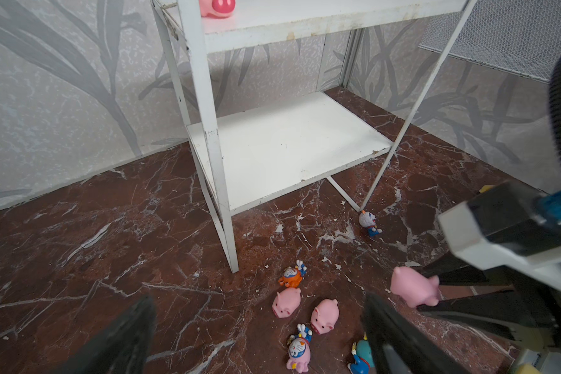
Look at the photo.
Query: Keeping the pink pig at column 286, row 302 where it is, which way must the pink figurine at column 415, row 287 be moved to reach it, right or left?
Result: left
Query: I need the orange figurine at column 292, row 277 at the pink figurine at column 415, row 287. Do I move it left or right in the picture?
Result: right
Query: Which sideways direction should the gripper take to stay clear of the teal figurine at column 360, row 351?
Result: left
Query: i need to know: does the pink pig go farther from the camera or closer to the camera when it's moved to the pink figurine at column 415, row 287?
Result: closer
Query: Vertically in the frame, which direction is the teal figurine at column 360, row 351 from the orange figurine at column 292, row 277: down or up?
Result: down
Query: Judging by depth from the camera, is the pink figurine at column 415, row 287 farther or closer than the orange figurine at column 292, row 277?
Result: closer
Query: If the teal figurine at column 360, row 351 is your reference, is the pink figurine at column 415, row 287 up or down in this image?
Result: up
